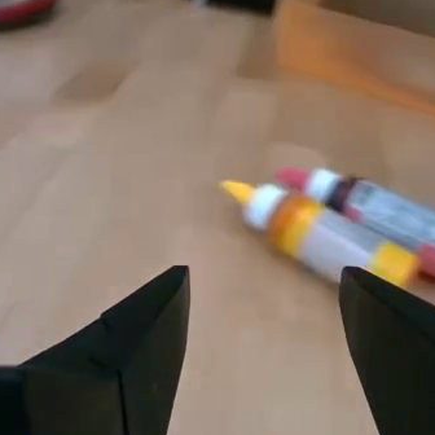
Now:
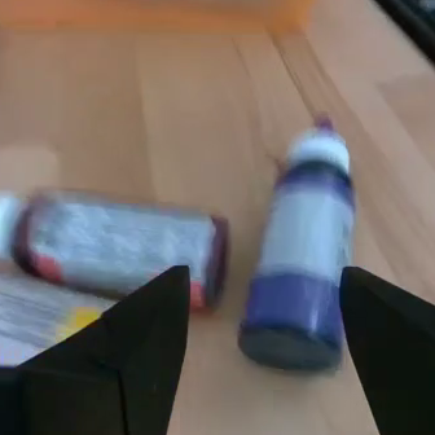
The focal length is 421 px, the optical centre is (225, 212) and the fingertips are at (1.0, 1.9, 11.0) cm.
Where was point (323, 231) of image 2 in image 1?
out of view
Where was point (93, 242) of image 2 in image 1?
[391, 212]
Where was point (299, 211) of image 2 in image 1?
out of view
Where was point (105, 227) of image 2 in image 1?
[401, 207]
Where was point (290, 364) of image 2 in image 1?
out of view
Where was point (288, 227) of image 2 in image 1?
out of view
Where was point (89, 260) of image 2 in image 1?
[386, 221]
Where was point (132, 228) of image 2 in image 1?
[418, 213]
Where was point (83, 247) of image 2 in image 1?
[383, 213]
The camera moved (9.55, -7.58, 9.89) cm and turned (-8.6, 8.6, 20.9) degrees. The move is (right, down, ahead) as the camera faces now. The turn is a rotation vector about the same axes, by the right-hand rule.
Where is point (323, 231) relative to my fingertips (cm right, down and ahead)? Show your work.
Same point in image 1: out of view, so can't triangulate
Depth by eye ≈ 15.0 cm
Right of the camera = (x − centre x) × depth ÷ focal length = (323 − 225) × 15.0 ÷ 421 = 3.5 cm
Down from the camera = (y − centre y) × depth ÷ focal length = (231 − 212) × 15.0 ÷ 421 = 0.7 cm
Offset = (right, down, depth) − fingertips = (3.5, 0.7, 15.0) − (1.0, 1.9, 11.0) = (2.5, -1.2, 4.0) cm
Between the fingers? no
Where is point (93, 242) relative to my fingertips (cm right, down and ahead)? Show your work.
Same point in image 1: (391, 212)
Lens distortion: small
Corrected for the turn = (391, 212) rotated by (8.6, -8.6, -20.9) degrees = (304, 104)
Disparity in x = 304 − 93 = 211 px
Pixels from centre = 304 − 225 = 79 px
Depth = (focal length × move right − pixels from centre × move ahead) ÷ disparity = (421 × 9.55 − 79 × 9.89) ÷ 211 = (4020.55 − 781.31) ÷ 211 = 3239.24 ÷ 211 = 15.4 cm
Right of the camera = (x − centre x) × depth ÷ focal length = (93 − 225) × 15.4 ÷ 421 = -4.8 cm
Down from the camera = (y − centre y) × depth ÷ focal length = (242 − 212) × 15.4 ÷ 421 = 1.1 cm
Offset = (right, down, depth) − fingertips = (-4.8, 1.1, 15.4) − (1.0, 1.9, 11.0) = (-5.8, -0.8, 4.4) cm
Between the fingers? no
